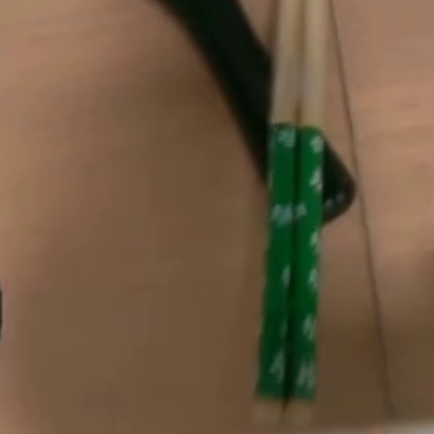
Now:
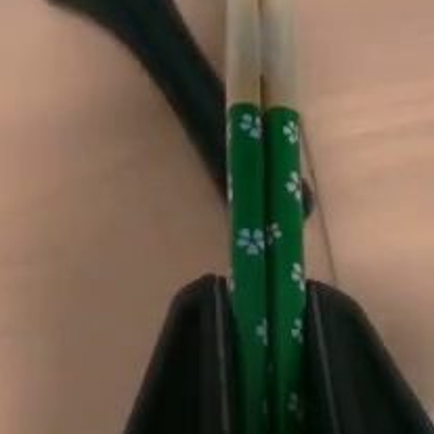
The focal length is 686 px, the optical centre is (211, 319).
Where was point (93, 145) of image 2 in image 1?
[130, 117]
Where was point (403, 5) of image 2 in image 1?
out of view
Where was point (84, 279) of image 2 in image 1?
[113, 253]
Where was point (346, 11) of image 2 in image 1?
[401, 1]
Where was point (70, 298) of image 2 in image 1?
[97, 271]
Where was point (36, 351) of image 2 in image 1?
[60, 321]
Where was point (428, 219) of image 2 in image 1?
out of view
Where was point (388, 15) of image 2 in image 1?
out of view
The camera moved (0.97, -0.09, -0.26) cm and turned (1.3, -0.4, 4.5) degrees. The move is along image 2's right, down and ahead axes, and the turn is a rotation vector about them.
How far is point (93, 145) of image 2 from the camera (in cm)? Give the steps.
Same point in image 1: (130, 117)
Lens distortion: small
Without the rotation = (130, 117) rotated by (-1.3, 0.4, -4.5) degrees = (120, 141)
Shift in x = 120 − 93 = 27 px
Pixels from centre = 120 − 211 = -91 px
Depth = (focal length × move right − pixels from centre × move ahead) / shift = (686 × 0.97 − (-91) × (-0.26)) / 27 = (665.42 − 23.66) / 27 = 641.76 / 27 = 23.8 cm
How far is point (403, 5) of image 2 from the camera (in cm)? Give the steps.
Same point in image 1: out of view, so can't triangulate
Depth ≈ 20.8 cm
